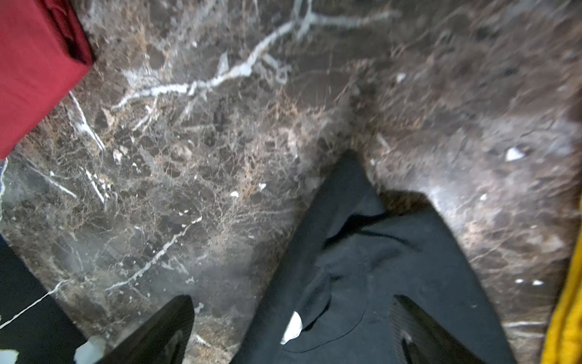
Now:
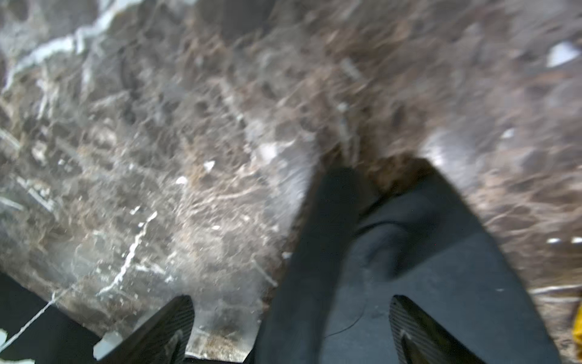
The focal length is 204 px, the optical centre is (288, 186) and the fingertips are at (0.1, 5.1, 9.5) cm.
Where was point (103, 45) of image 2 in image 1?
[209, 94]
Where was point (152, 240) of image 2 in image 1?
[188, 241]
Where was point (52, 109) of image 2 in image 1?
[148, 126]
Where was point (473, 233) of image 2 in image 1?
[455, 255]
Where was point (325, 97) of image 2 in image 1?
[362, 154]
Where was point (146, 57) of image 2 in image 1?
[239, 107]
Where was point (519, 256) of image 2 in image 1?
[495, 291]
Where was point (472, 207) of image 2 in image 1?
[460, 246]
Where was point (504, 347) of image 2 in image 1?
out of view
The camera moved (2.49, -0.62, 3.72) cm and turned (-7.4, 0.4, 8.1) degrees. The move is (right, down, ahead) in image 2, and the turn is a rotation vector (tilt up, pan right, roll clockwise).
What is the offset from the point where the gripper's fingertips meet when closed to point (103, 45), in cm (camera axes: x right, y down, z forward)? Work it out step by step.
Same point in image 1: (209, 94)
Lens distortion: small
Corrected for the turn = (209, 94) rotated by (7.4, -0.4, -8.1) degrees = (187, 73)
Parallax in x = 187 - 103 = 84 px
Pixels from centre = 187 - 288 = -101 px
Depth = (focal length × move right - pixels from centre × move ahead) / parallax = (204 × 2.49 - (-101) × 3.72) / 84 = (507.96 - (-375.72)) / 84 = 883.68 / 84 = 10.5 cm
Right of the camera ≈ -9.5 cm
Down from the camera ≈ -6.8 cm
From the fingertips = (right, down, depth) - fingertips = (-9.5, -6.8, 10.5) - (0.1, 5.1, 9.5) = (-9.6, -11.9, 1.0) cm
Between the fingers? no
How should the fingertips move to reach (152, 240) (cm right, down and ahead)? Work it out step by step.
Same point in image 1: (188, 241)
Lens distortion: small
Corrected for the turn = (188, 241) rotated by (7.4, -0.4, -8.1) degrees = (196, 227)
Parallax in x = 196 - 152 = 44 px
Pixels from centre = 196 - 288 = -92 px
Depth = (focal length × move right - pixels from centre × move ahead) / parallax = (204 × 2.49 - (-92) × 3.72) / 44 = (507.96 - (-342.24)) / 44 = 850.2 / 44 = 19.3 cm
Right of the camera ≈ -12.9 cm
Down from the camera ≈ 4.8 cm
From the fingertips = (right, down, depth) - fingertips = (-12.9, 4.8, 19.3) - (0.1, 5.1, 9.5) = (-13.0, -0.3, 9.8) cm
Between the fingers? no
